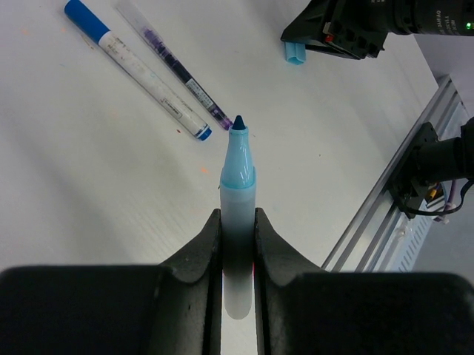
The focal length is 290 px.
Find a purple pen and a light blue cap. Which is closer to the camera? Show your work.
Purple pen: pixel (168, 57), depth: about 25.8 cm
Light blue cap: pixel (295, 51), depth: about 34.3 cm
Comparison: 25.8 < 34.3
Closer: purple pen
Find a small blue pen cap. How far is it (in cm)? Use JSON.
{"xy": [78, 12], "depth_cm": 21.7}
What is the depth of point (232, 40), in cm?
31.0
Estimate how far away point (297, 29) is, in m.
0.324
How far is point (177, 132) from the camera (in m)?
0.256
